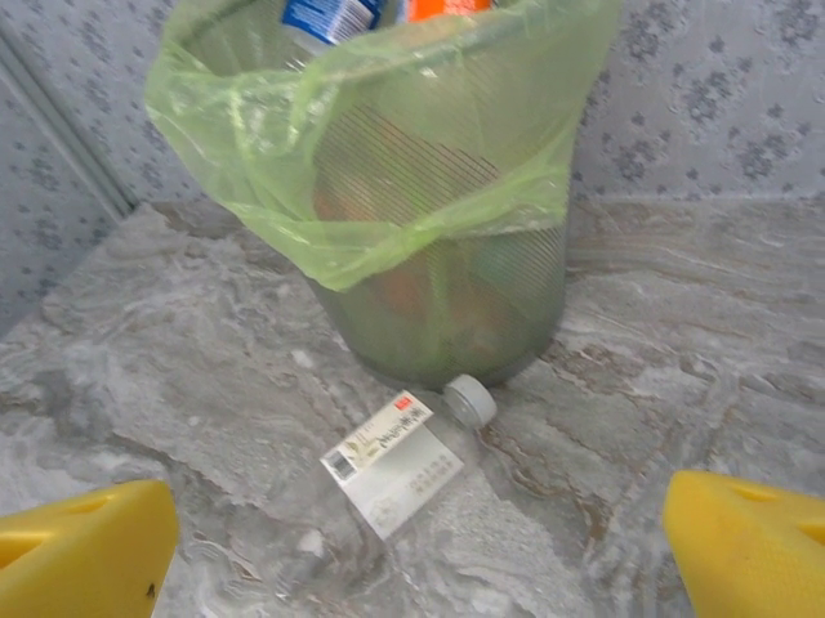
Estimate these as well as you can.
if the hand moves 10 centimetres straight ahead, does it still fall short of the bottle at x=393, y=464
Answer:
Yep.
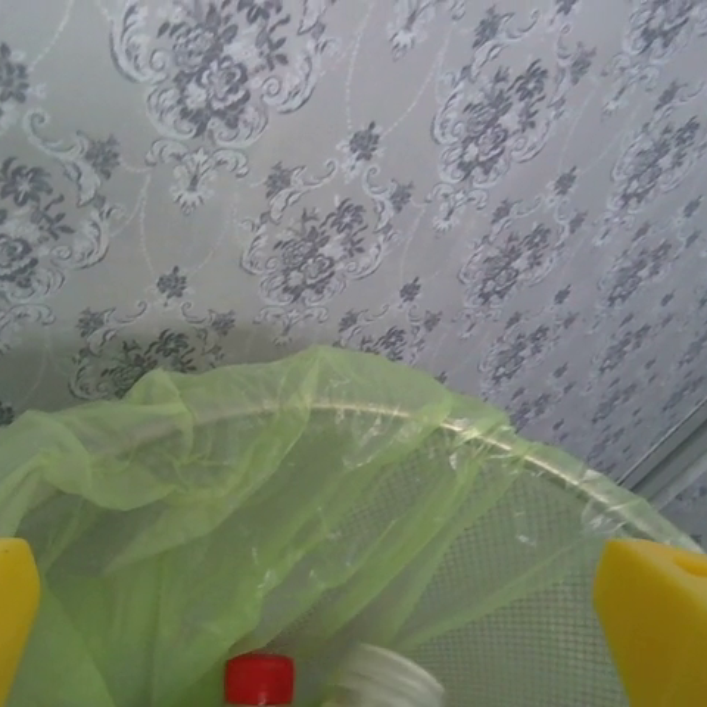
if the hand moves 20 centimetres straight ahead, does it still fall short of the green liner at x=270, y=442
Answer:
Nope.
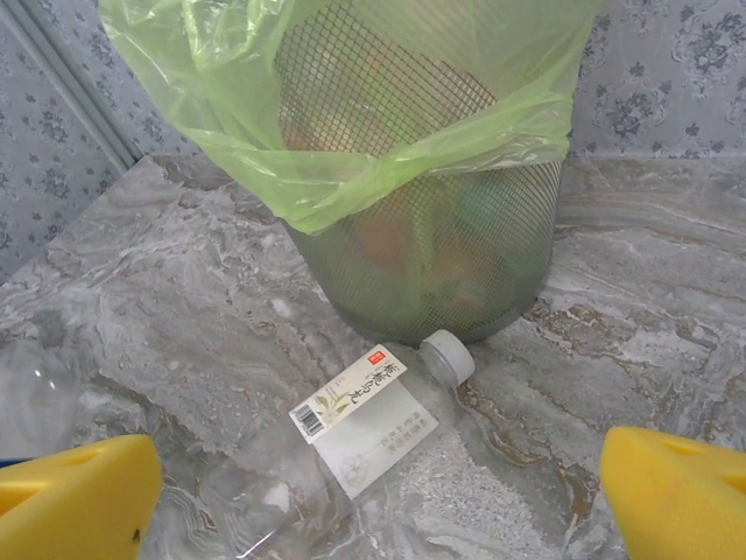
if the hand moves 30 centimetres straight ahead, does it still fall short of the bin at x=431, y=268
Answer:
Nope.
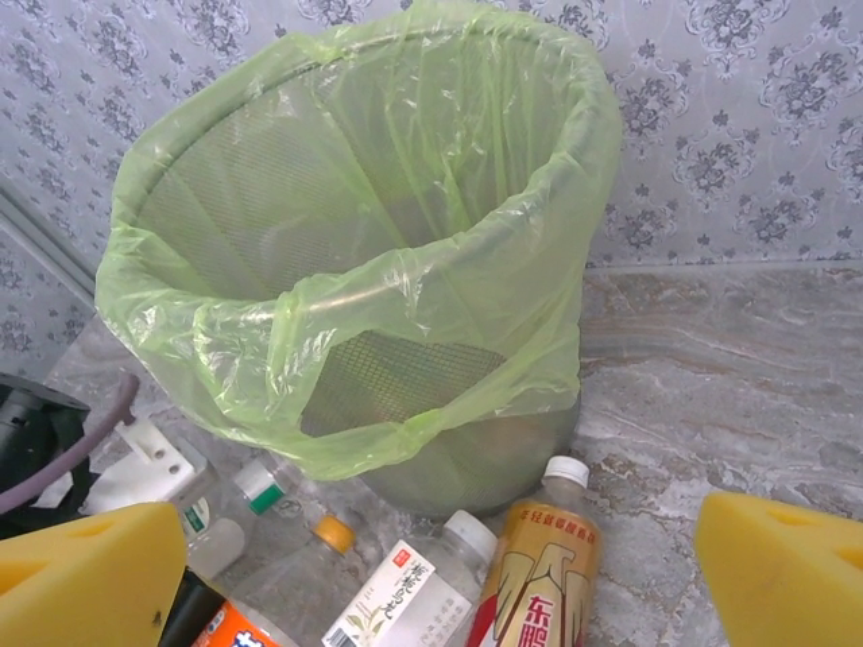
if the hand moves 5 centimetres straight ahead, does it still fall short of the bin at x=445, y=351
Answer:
Yep.
